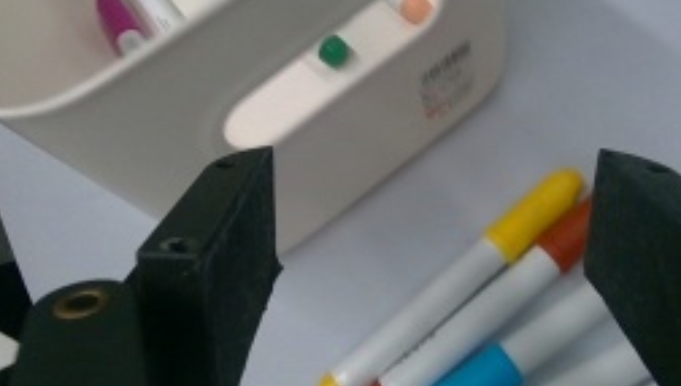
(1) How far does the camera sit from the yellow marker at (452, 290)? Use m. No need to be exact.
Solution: Approximately 0.23 m
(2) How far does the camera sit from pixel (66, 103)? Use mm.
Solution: Approximately 140 mm
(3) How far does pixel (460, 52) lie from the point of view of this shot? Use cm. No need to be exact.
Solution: Approximately 22 cm
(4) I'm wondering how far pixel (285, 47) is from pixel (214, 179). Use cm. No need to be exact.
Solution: Approximately 8 cm
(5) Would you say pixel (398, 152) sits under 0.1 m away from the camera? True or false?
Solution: False
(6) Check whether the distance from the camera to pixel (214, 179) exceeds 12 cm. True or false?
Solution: False
